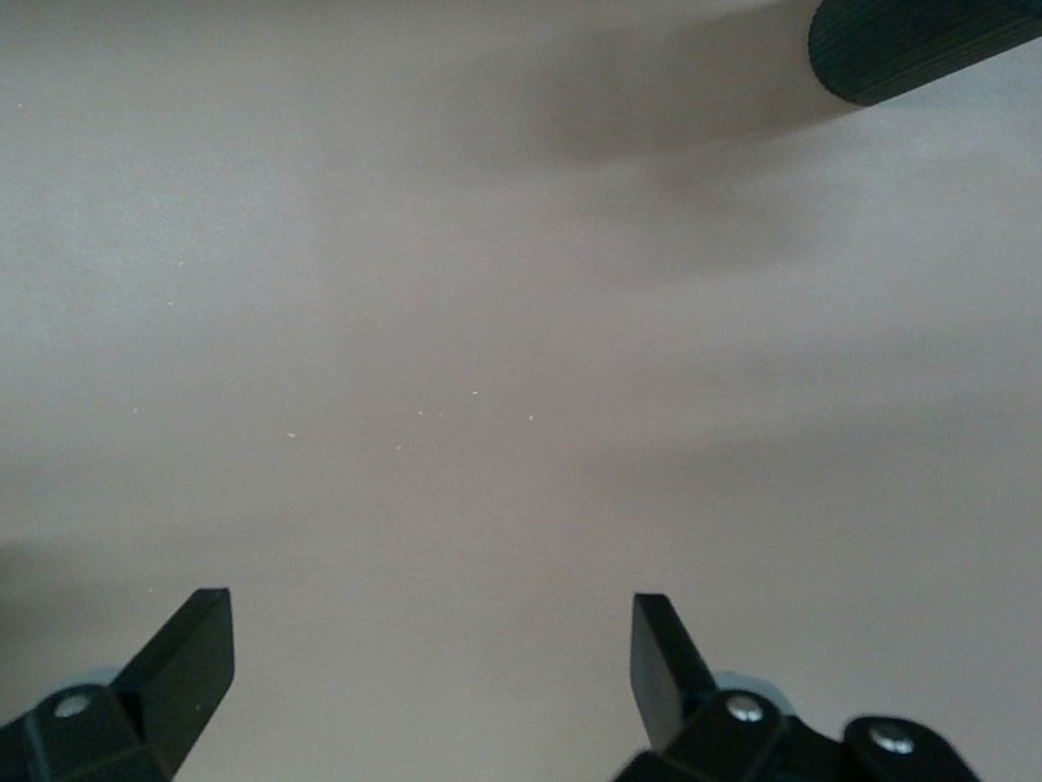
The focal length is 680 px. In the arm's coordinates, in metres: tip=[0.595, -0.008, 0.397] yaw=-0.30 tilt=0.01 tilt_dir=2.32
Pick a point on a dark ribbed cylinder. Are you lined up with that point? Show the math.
Dark ribbed cylinder: pixel (939, 4)
Going straight down, the gripper lands at: (470, 382)
Gap right in the picture ~ 0.267 m
Gap up in the picture ~ 0.230 m
Picture right, in the arm's axes = (cos(yaw), sin(yaw)) = (cos(-0.30), sin(-0.30)) = (0.955, -0.296)
Picture up, in the arm's axes = (-sin(yaw), cos(yaw)) = (0.296, 0.955)
Move = gap right * picture right + gap up * picture up = 0.267 * (0.955, -0.296) + 0.230 * (0.296, 0.955) = (0.323, 0.141) m
Target = tip + move = (0.595, -0.008) + (0.323, 0.141) = (0.918, 0.133) m
Length of the move = sqrt(0.323**2 + 0.141**2) = 0.352 m
Lined up (within 0.02 m)? 0.352 >= 0.02, so no
